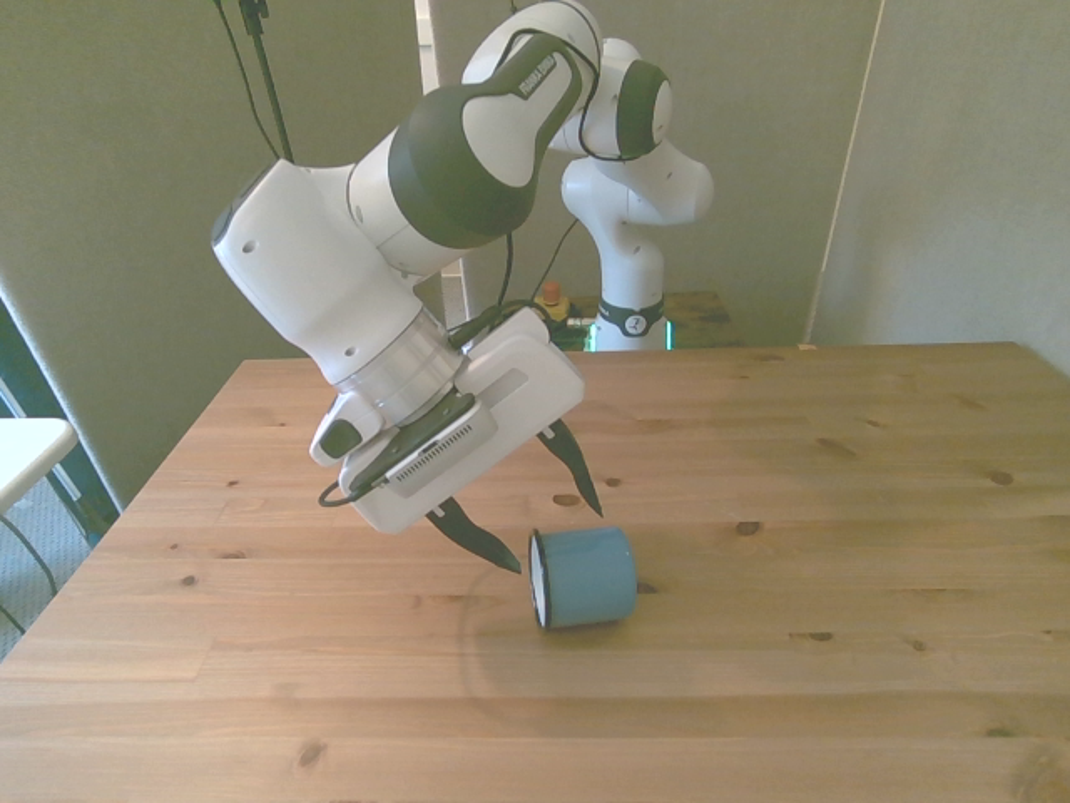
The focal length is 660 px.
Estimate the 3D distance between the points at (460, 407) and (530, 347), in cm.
6.9
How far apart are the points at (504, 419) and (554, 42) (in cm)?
32.2
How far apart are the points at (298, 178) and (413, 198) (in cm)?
7.4
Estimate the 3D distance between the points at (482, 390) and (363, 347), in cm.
9.2
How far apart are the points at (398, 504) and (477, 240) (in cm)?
20.9
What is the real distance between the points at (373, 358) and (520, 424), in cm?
11.9
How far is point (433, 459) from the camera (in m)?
0.495
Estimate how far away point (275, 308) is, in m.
0.422
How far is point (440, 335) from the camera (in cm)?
46.4
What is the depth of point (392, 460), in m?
0.496
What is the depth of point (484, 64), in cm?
56.7
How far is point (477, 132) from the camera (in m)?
0.406
